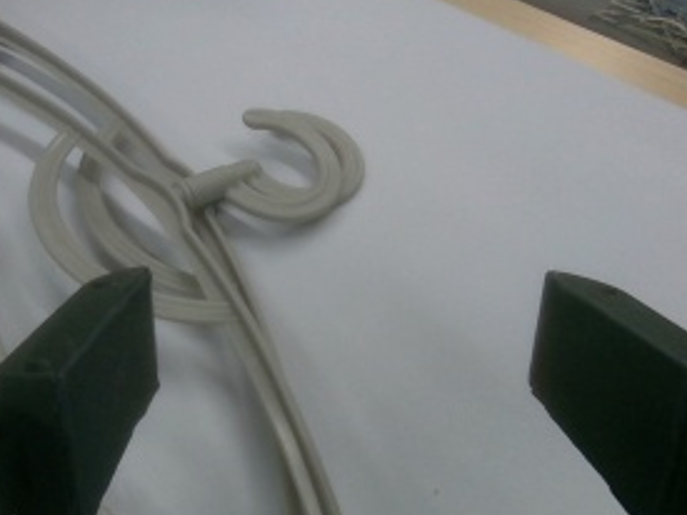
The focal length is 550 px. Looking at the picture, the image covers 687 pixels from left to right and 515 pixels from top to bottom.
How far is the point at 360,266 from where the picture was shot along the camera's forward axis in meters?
0.235

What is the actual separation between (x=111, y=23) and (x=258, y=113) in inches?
5.00

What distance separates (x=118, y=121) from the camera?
0.260 m

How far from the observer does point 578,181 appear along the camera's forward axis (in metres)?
0.291

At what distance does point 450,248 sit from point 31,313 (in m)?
0.176

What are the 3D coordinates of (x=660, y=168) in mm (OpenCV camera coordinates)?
(169, -48, 308)

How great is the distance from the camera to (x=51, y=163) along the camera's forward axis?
22.2cm

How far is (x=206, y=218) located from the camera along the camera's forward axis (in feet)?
0.750

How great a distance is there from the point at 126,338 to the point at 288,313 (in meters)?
0.135

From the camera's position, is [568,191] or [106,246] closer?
[106,246]

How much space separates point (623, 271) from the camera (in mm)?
257

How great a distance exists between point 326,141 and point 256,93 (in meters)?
0.055

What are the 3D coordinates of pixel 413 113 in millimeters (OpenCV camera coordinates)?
(38, -80, 308)

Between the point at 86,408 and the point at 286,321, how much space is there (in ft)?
0.476

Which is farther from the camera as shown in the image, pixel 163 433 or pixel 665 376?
pixel 163 433

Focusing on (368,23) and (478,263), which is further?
(368,23)

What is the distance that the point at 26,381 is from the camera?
0.061 metres

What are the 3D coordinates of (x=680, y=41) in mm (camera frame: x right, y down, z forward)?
(1067, -688, 1831)

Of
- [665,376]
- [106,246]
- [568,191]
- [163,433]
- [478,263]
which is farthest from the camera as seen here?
[568,191]

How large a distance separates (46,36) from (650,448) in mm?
349

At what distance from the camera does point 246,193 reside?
24.2cm

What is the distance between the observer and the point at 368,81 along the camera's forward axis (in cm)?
32.1

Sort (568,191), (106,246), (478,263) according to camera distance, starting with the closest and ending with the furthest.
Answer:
1. (106,246)
2. (478,263)
3. (568,191)
